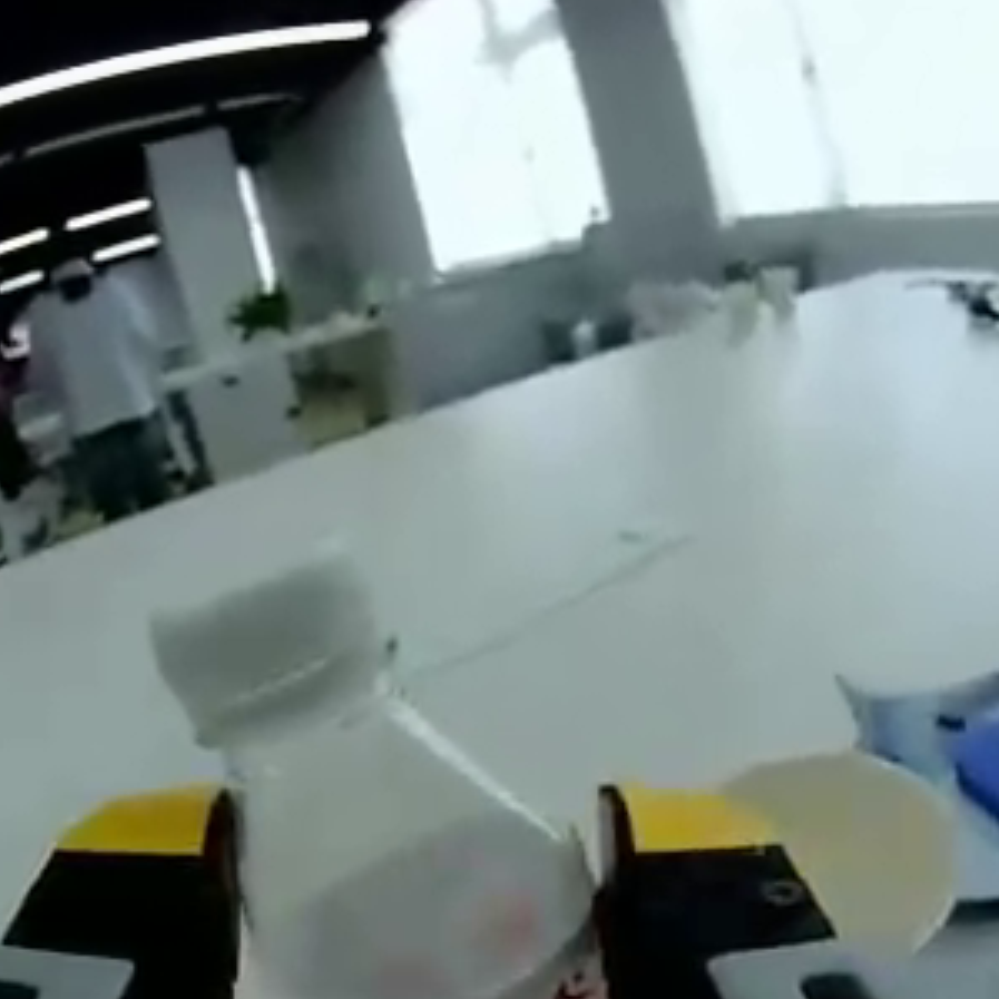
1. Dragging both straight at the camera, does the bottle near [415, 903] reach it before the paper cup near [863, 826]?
yes
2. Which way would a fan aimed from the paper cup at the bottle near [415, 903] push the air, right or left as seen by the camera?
left
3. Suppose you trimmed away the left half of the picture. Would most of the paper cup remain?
yes
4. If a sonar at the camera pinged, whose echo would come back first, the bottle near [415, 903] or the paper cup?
the bottle
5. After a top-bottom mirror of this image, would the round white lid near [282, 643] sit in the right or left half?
left
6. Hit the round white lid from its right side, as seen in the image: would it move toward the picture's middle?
no
